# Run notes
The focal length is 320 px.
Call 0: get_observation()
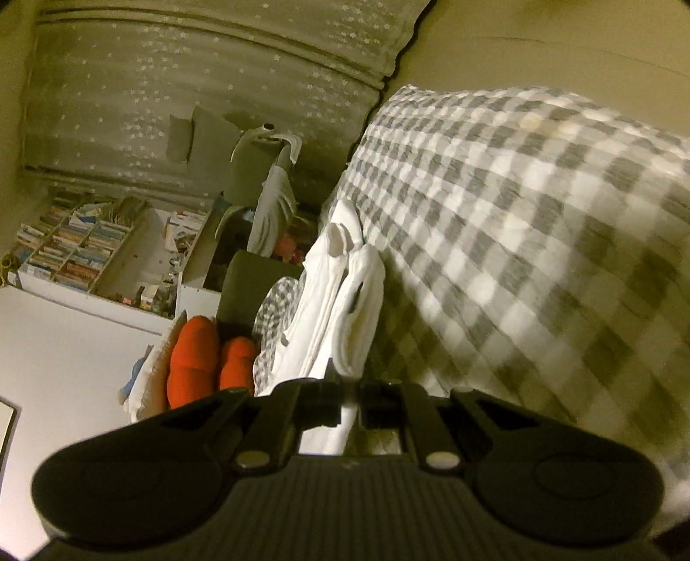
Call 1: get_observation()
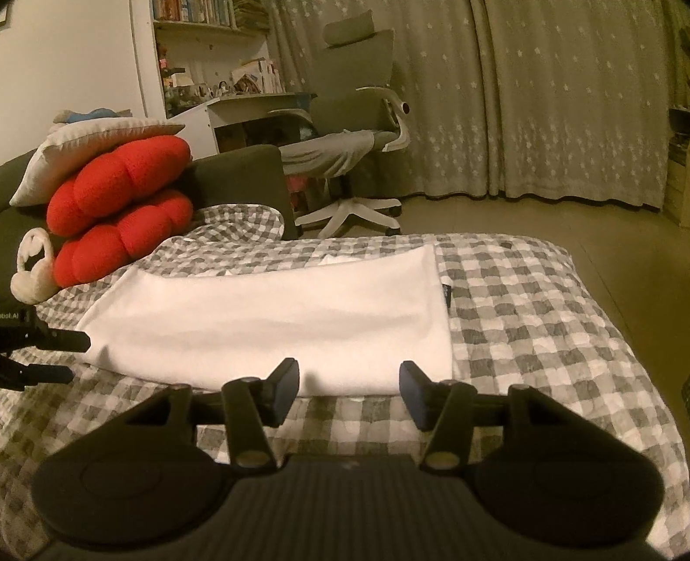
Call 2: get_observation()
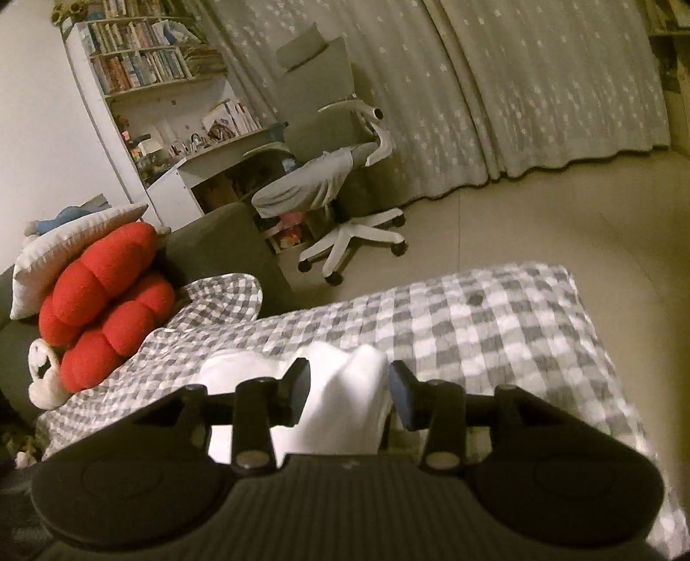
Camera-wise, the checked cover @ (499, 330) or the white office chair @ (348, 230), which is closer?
The checked cover
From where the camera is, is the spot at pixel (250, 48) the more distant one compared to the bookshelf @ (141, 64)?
Yes
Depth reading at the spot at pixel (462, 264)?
Approx. 41.5 inches
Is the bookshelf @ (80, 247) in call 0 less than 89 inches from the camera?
Yes
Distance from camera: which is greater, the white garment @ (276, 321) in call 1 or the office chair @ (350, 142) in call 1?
The office chair
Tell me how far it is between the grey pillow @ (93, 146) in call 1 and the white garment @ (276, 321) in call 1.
Approx. 22.7 inches
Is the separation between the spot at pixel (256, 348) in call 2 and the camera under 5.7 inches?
No
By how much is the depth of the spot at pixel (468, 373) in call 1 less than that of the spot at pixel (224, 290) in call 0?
26.4 inches
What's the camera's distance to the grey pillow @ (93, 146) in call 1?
Approx. 18.0 inches
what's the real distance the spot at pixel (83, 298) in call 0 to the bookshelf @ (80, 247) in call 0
Approx. 15.4 inches
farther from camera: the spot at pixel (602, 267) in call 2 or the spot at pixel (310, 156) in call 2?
The spot at pixel (310, 156) in call 2
